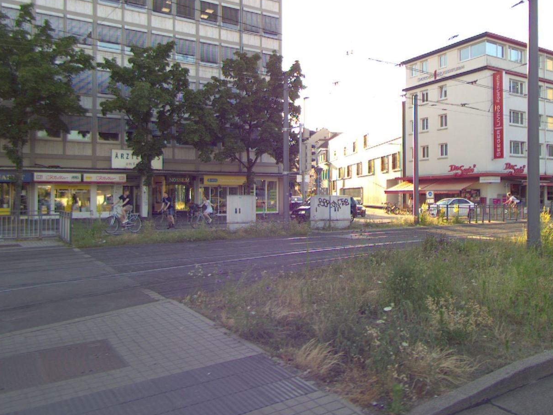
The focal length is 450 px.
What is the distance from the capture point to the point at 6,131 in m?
24.8

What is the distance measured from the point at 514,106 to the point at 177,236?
127 feet

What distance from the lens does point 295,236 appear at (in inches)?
645

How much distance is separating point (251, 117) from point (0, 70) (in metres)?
14.0

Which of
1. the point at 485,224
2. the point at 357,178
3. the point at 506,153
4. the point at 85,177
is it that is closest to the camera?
the point at 485,224

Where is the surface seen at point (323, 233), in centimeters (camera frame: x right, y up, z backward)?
(180, -95, -1732)

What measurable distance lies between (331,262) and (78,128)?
33.6m

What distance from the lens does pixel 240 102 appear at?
1137 inches

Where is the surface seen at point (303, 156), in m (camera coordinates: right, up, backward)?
(1.13, 2.02, -18.40)

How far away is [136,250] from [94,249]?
50.6 inches

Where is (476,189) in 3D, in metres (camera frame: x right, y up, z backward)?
(18.29, 1.61, -40.10)

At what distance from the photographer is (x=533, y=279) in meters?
7.00

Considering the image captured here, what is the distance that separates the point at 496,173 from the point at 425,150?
30.0ft

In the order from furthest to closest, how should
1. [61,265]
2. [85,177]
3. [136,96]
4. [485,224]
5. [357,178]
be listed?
[357,178] > [85,177] > [136,96] > [485,224] > [61,265]

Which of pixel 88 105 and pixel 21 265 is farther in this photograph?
pixel 88 105

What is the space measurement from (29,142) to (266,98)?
52.2 ft

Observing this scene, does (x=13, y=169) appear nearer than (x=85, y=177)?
Yes

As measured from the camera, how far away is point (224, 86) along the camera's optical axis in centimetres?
2835

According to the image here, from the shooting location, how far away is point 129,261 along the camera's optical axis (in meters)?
10.5

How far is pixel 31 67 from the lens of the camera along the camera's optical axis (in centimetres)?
2223

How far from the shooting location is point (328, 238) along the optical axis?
605 inches

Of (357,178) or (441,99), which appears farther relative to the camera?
(357,178)

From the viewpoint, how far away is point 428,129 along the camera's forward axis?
45383 millimetres
